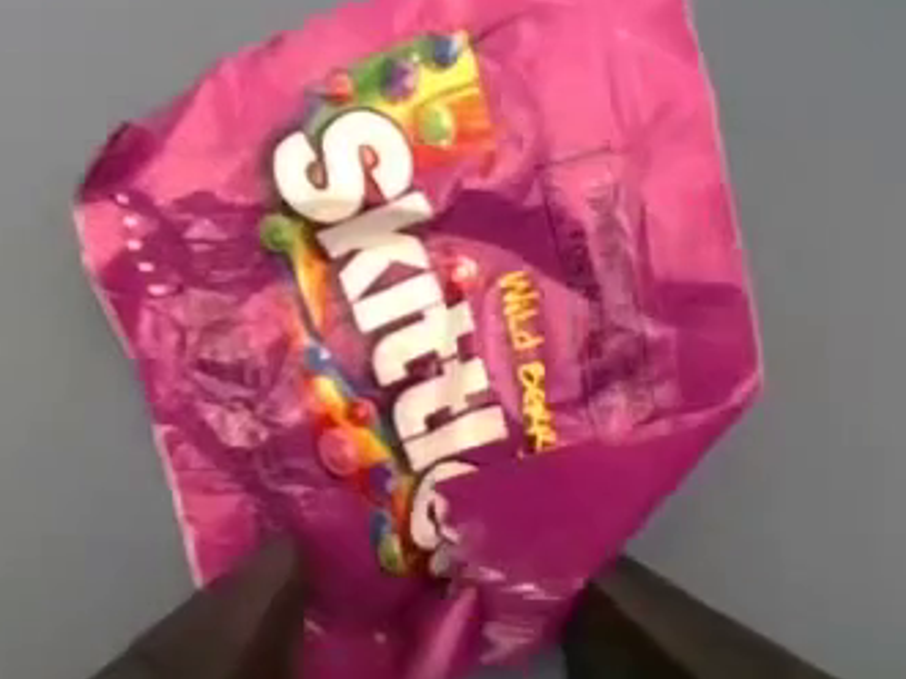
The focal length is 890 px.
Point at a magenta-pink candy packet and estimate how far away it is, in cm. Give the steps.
Location: (411, 250)
Endpoints: (344, 6), (560, 621)
Apparent size = sqrt((560 - 344)^2 + (621 - 6)^2) = 652 px
True size: about 6.8 cm
Depth = focal length * true size / apparent size = 890 * 6.8 / 652 = 9.3 cm
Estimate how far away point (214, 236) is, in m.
0.096
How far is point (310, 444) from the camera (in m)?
0.094
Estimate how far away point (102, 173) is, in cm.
9.8
